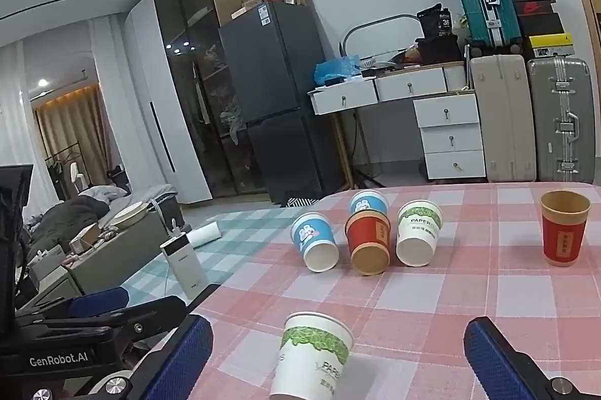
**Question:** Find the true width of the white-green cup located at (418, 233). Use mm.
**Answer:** Roughly 63 mm.

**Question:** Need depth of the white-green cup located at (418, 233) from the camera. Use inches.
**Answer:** Around 16.5 in.

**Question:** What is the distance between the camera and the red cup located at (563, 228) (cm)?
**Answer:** Somewhere near 31.4 cm.

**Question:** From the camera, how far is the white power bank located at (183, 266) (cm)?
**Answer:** 67.7 cm or so.

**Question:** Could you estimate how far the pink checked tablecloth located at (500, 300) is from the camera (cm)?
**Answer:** Looks like 33.2 cm.

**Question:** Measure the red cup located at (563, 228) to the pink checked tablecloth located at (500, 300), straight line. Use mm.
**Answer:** Around 125 mm, point to point.

